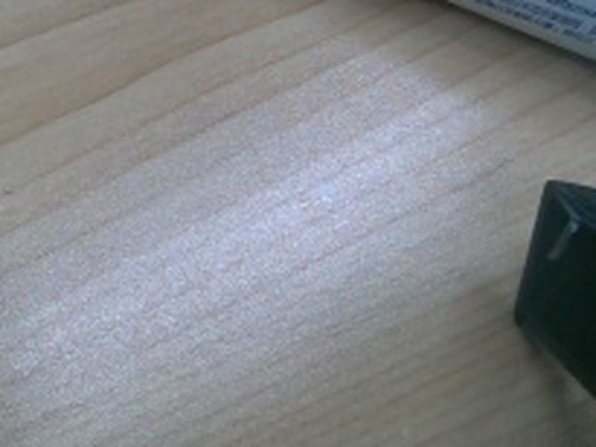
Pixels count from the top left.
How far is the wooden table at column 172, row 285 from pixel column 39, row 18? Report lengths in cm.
6.0 cm.

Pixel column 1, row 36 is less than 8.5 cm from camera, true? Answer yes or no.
No.

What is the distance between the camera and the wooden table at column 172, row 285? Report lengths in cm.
10.1 cm.

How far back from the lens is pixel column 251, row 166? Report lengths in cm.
11.2 cm.

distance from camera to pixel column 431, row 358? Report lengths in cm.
10.6 cm.

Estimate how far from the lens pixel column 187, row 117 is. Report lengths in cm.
11.3 cm.

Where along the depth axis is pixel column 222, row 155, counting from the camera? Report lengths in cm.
11.2 cm.

